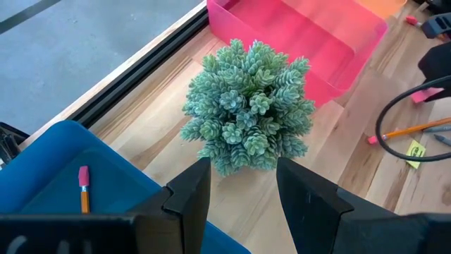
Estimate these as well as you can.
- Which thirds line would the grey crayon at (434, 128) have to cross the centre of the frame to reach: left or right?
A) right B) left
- B) left
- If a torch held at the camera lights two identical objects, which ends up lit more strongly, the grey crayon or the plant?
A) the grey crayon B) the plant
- B) the plant
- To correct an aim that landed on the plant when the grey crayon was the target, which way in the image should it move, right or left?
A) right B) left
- A) right
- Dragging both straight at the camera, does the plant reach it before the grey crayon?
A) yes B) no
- A) yes
